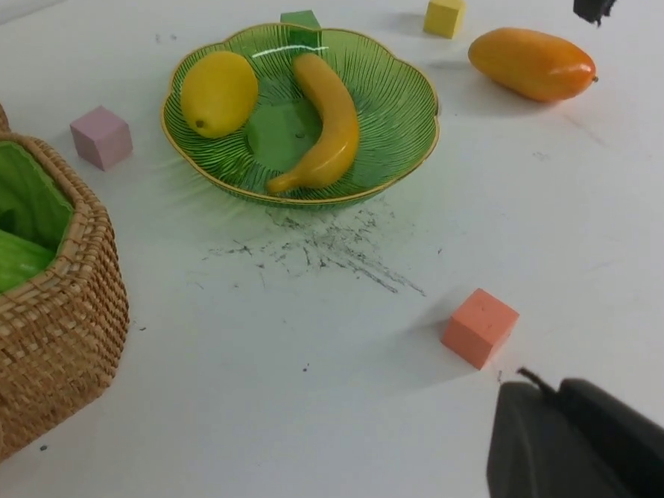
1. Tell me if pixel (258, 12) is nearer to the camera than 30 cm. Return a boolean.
False
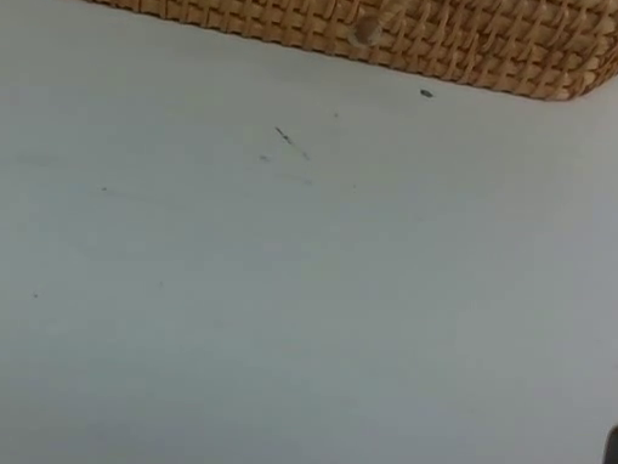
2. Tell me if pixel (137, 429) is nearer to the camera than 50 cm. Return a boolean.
True
